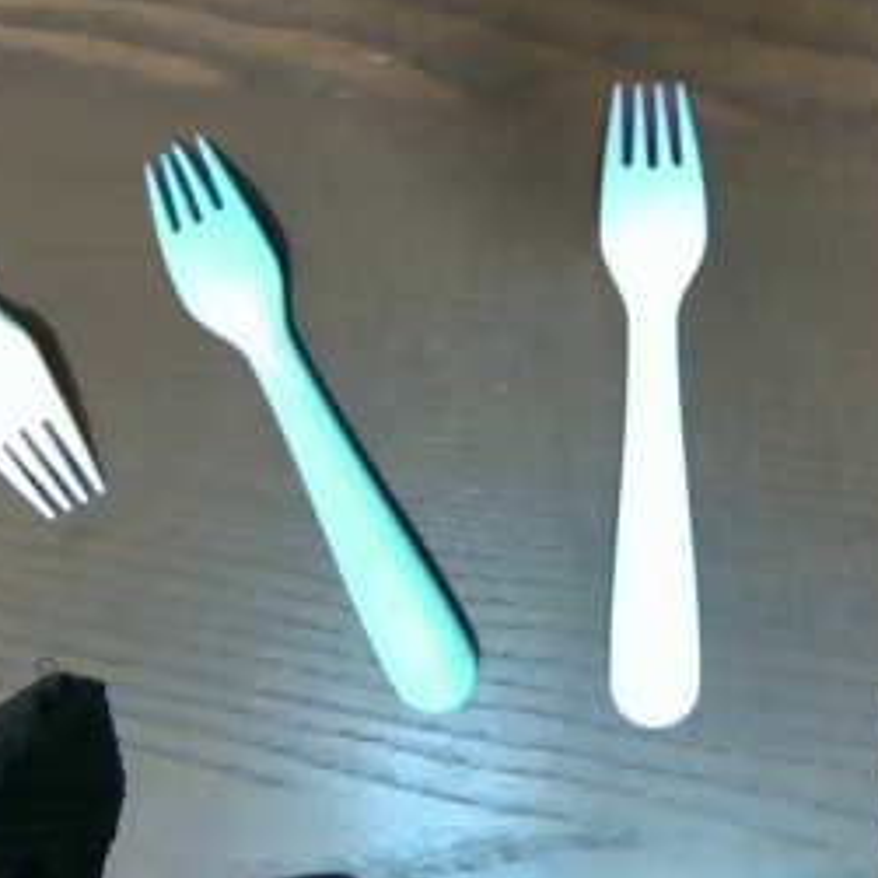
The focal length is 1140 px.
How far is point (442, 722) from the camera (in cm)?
29.0
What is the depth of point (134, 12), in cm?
29.8
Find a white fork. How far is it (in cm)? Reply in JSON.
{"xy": [655, 166], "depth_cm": 28.0}
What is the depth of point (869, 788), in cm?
28.3
